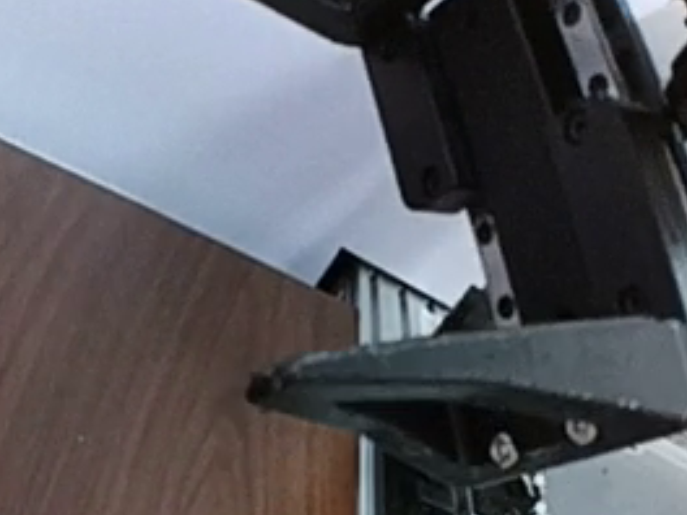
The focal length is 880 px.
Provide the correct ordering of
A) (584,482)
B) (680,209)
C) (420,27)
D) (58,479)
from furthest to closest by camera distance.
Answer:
(584,482), (58,479), (420,27), (680,209)

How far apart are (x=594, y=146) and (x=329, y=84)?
529mm

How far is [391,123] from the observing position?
8.90 inches

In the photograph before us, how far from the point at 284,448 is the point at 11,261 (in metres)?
0.210

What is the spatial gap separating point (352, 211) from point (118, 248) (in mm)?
219

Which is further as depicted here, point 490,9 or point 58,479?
point 58,479

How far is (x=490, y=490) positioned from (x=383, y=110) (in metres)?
0.423

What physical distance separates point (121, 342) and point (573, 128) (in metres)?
0.393

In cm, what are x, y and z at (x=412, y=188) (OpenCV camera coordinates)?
(1.7, -1.7, 22.0)

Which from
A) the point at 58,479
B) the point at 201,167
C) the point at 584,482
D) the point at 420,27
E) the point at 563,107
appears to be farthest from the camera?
the point at 201,167

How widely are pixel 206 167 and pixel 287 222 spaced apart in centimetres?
8.3

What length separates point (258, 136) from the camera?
70.9 centimetres

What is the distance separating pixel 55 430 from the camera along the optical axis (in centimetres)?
43.7

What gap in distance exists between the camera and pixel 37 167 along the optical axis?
0.633m

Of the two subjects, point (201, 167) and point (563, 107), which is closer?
point (563, 107)

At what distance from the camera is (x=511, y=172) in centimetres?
20.4

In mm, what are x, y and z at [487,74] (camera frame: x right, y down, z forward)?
(35, -45, 209)

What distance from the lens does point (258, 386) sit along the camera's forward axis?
0.457 feet

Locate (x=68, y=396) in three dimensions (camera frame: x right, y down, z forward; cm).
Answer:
(-15.1, 7.4, 46.1)

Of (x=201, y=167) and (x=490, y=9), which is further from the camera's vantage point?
(x=201, y=167)

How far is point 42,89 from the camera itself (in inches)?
26.93

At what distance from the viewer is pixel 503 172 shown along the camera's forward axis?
0.206 metres

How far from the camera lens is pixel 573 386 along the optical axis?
148 mm
